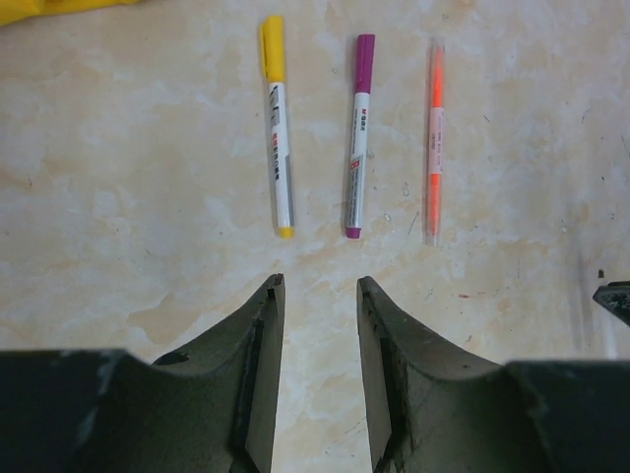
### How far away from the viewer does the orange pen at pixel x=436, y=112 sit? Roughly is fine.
about 28 centimetres

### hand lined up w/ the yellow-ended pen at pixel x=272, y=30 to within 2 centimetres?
no

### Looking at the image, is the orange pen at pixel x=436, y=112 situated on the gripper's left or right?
right

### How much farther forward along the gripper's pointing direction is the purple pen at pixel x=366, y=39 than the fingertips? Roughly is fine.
about 19 centimetres

